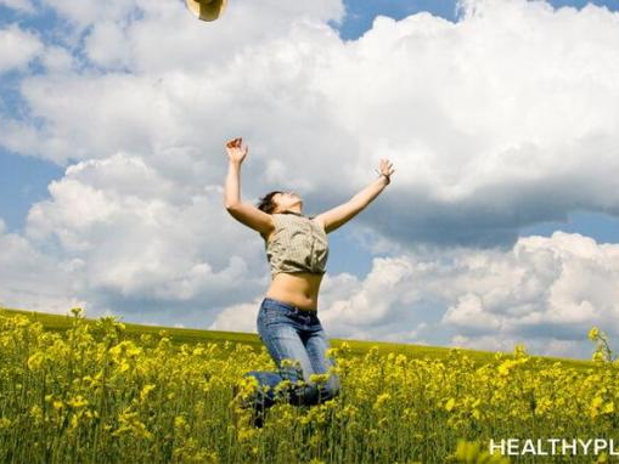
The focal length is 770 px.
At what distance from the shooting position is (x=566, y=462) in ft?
17.6

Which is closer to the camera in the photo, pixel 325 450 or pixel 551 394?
pixel 325 450

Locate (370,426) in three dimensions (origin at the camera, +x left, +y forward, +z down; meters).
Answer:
(-0.54, 6.81, 1.74)

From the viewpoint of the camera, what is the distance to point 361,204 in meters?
7.20

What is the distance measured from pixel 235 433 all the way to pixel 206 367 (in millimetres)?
4248

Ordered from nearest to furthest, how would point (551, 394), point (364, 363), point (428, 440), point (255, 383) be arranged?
point (255, 383) < point (428, 440) < point (551, 394) < point (364, 363)

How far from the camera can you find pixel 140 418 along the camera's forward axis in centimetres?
549

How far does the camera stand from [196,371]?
9059 mm

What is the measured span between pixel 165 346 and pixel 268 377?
203cm

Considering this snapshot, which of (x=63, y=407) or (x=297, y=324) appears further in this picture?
(x=297, y=324)

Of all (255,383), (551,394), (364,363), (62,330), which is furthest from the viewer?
(62,330)

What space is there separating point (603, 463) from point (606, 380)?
3788mm

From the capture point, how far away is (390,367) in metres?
9.77

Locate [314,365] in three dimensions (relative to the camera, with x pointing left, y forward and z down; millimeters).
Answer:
(-39, 6153, 1071)

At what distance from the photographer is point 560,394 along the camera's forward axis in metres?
7.21

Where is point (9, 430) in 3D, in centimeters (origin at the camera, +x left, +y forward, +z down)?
(191, 491, 127)

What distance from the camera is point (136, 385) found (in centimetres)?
757

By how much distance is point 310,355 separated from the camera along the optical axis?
621 centimetres

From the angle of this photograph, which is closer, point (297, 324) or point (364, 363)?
point (297, 324)

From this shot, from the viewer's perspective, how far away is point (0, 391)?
6.53 meters

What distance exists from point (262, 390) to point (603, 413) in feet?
8.24

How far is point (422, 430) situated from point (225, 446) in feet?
5.93

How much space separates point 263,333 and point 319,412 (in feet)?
2.76
